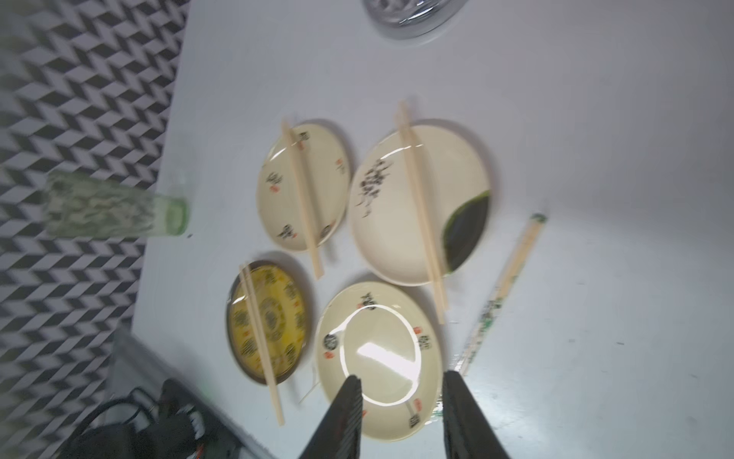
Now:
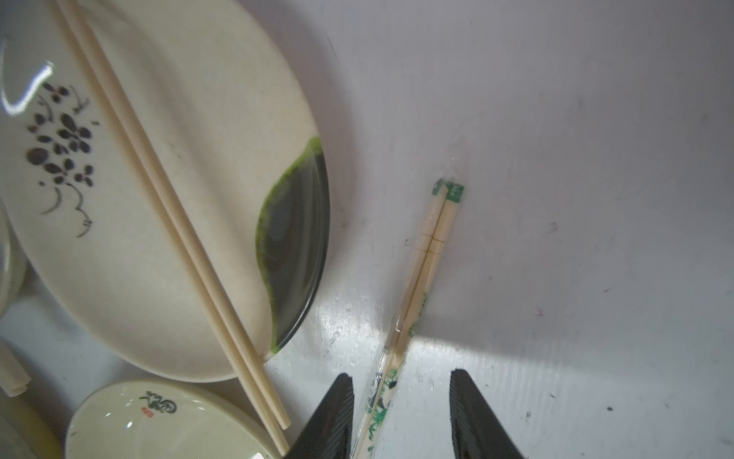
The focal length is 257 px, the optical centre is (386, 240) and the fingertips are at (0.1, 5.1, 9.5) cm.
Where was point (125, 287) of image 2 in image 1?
[376, 239]
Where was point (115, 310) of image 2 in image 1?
[371, 248]
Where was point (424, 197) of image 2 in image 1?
[527, 220]
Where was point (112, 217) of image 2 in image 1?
[379, 211]
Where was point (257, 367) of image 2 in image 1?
[440, 279]
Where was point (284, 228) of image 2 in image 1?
[460, 225]
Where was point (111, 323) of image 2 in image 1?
[370, 253]
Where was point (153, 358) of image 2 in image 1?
[385, 271]
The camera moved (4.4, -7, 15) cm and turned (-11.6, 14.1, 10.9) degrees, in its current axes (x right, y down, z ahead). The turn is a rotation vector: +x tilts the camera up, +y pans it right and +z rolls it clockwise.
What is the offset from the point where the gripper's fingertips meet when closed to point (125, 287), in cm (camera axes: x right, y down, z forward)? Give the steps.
Match in image 1: (376, 239)
Lens distortion: small
With the camera's turn undone = (376, 239) rotated by (11.6, -14.1, -10.9) degrees = (305, 193)
Shift in x = 305 − 125 = 180 px
Pixels from centre = 305 − 386 = -81 px
Depth = (focal length × move right − pixels from centre × move ahead) / shift = (257 × 4.4 − (-81) × 15) / 180 = (1130.8 − (-1215)) / 180 = 2345.8 / 180 = 13.0 cm
Right of the camera ≈ -13.4 cm
Down from the camera ≈ 2.2 cm
From the fingertips = (right, down, depth) − fingertips = (-13.4, 2.2, 13.0) − (0.1, 5.1, 9.5) = (-13.5, -2.9, 3.5) cm
Between the fingers? no
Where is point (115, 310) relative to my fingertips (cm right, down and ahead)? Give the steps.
Match in image 1: (371, 248)
Lens distortion: small
With the camera's turn undone = (371, 248) rotated by (11.6, -14.1, -10.9) degrees = (302, 204)
Shift in x = 302 − 115 = 187 px
Pixels from centre = 302 − 386 = -84 px
Depth = (focal length × move right − pixels from centre × move ahead) / shift = (257 × 4.4 − (-84) × 15) / 187 = (1130.8 − (-1260)) / 187 = 2390.8 / 187 = 12.8 cm
Right of the camera ≈ -13.7 cm
Down from the camera ≈ 3.2 cm
From the fingertips = (right, down, depth) − fingertips = (-13.7, 3.2, 12.8) − (0.1, 5.1, 9.5) = (-13.8, -1.9, 3.3) cm
Between the fingers? no
